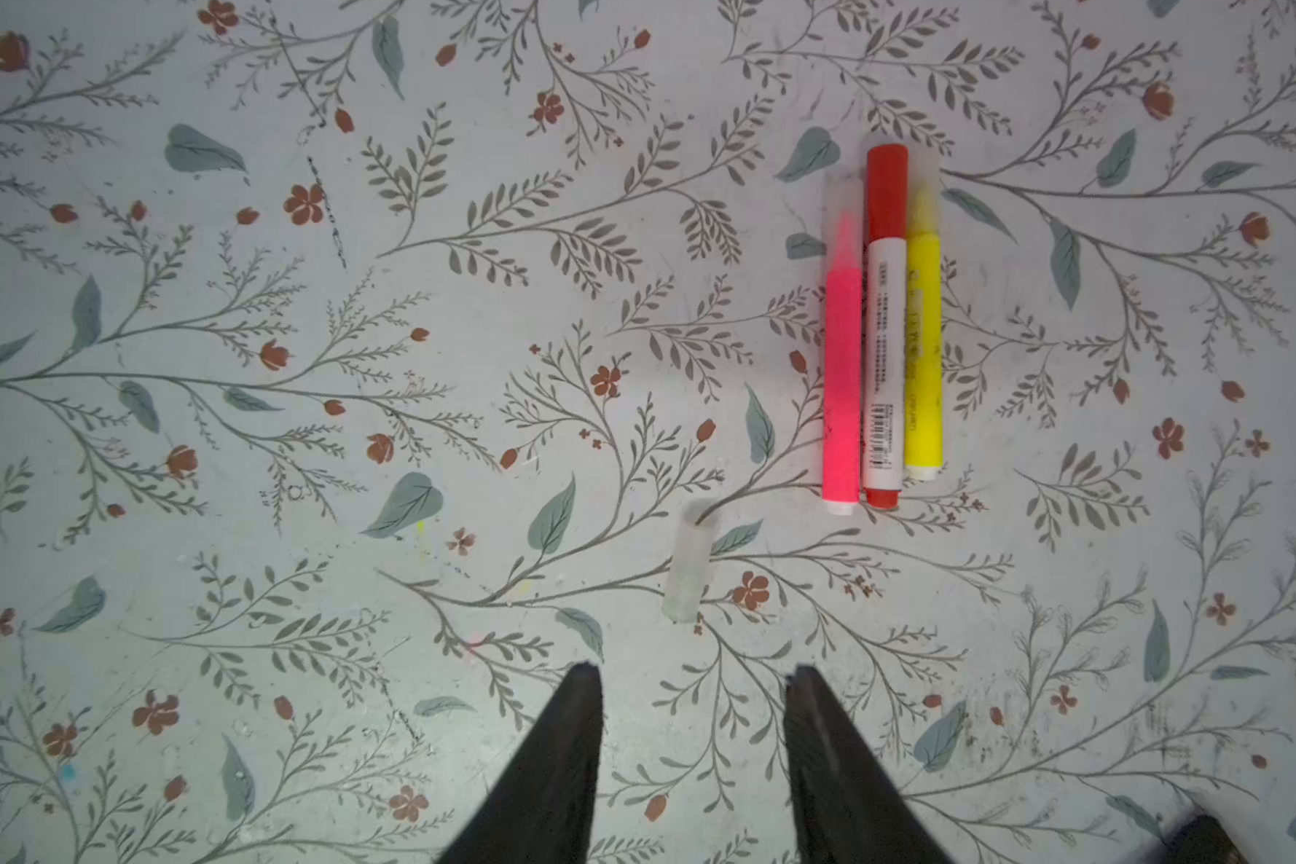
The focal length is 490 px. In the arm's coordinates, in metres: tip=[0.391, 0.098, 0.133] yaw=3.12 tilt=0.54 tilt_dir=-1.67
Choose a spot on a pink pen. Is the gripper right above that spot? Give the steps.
Pink pen: at (842, 369)
Where the gripper would land: (677, 558)
Gap right in the picture ~ 0.070 m
Gap up in the picture ~ 0.077 m
Picture right, in the arm's axes = (cos(yaw), sin(yaw)) = (cos(3.12), sin(3.12)) = (-1.000, 0.022)
Picture up, in the arm's axes = (-sin(yaw), cos(yaw)) = (-0.022, -1.000)
Move = gap right * picture right + gap up * picture up = 0.070 * (-1.000, 0.022) + 0.077 * (-0.022, -1.000) = (-0.072, -0.075) m
Target = tip + move = (0.391, 0.098) + (-0.072, -0.075) = (0.319, 0.023) m
Distance to move = sqrt((-0.072)**2 + (-0.075)**2) = 0.104 m
Lined up (within 0.02 m)? 0.104 >= 0.02, so no
